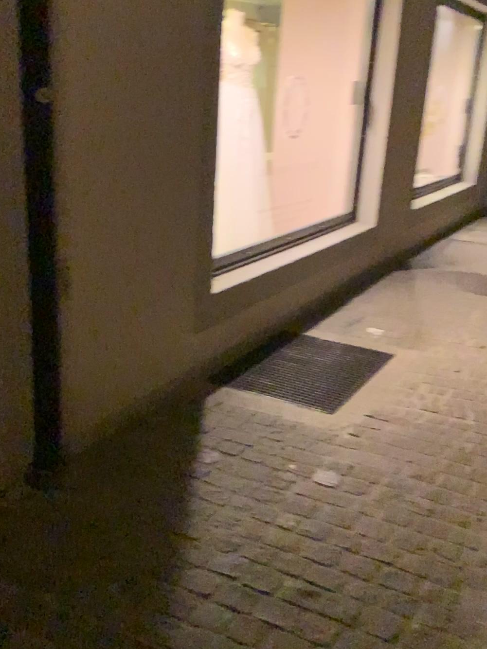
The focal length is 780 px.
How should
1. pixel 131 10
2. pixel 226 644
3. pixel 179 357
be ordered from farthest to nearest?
1. pixel 179 357
2. pixel 131 10
3. pixel 226 644

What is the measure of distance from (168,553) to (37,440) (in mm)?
608

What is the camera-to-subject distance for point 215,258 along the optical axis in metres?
3.48

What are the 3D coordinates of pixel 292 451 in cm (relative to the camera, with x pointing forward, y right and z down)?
(293, 18, 48)

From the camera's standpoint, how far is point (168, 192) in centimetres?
297

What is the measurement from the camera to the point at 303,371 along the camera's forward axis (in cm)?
372

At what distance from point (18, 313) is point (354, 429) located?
4.80 ft

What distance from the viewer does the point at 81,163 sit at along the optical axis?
248 cm

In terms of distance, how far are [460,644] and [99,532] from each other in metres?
1.07

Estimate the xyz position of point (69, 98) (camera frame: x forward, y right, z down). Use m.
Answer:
(2.38, -0.53, -0.69)

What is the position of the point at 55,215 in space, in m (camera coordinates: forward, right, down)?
(2.36, -0.57, -0.33)

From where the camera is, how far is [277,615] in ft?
6.65

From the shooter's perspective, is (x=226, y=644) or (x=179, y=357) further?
(x=179, y=357)

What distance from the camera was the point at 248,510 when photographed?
2.51m

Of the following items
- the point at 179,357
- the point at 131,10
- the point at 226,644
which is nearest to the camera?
the point at 226,644

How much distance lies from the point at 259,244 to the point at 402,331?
38.3 inches

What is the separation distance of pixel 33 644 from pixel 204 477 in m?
0.95

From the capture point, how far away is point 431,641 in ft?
6.50

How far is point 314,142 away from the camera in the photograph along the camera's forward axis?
4644mm

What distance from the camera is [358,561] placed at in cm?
229

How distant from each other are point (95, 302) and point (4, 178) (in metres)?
0.61
